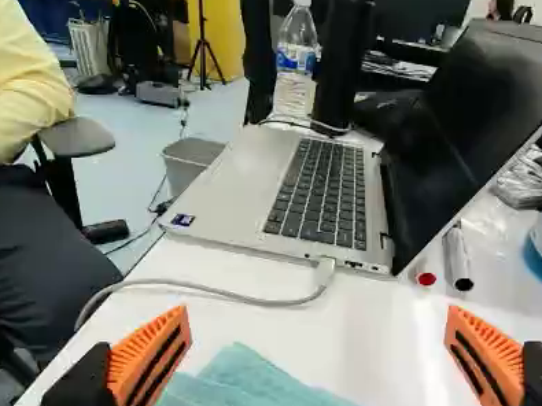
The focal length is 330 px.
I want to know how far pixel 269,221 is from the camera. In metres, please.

0.343 metres.

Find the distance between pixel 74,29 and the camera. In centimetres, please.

312.5 centimetres.

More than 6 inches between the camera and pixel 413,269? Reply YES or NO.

YES.

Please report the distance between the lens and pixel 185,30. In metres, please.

3.977 metres.

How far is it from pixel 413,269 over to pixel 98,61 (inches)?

142.7 inches.

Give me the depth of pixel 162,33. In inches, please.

123.7 inches.

